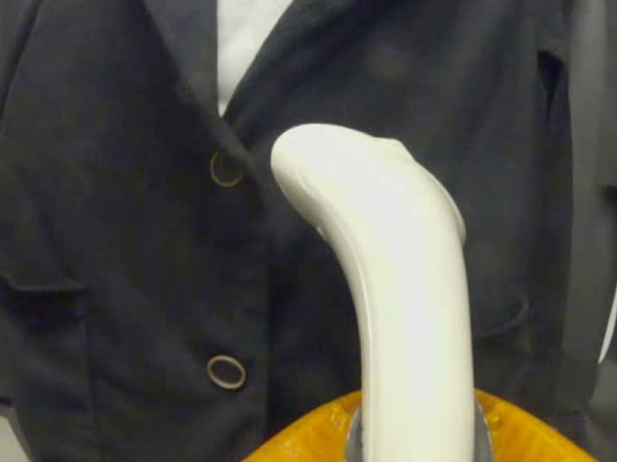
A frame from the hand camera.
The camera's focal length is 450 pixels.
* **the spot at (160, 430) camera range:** 23.9 cm
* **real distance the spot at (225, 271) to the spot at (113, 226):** 7.2 cm
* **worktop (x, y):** no worktop visible
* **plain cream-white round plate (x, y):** not found
